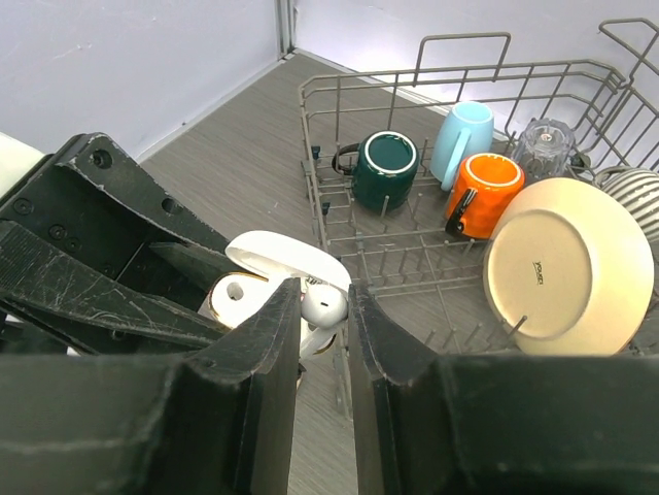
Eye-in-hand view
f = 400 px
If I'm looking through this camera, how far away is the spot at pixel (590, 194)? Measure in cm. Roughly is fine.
38 centimeters, roughly.
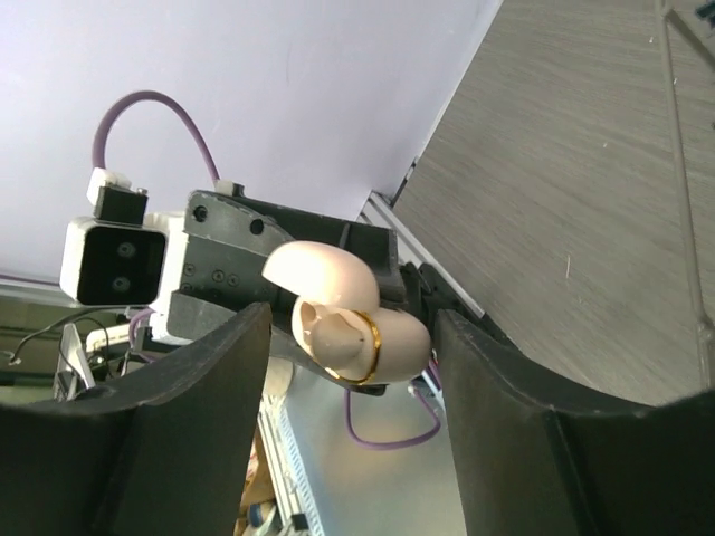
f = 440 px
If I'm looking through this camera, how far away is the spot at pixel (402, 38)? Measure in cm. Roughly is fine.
64 centimeters, roughly.
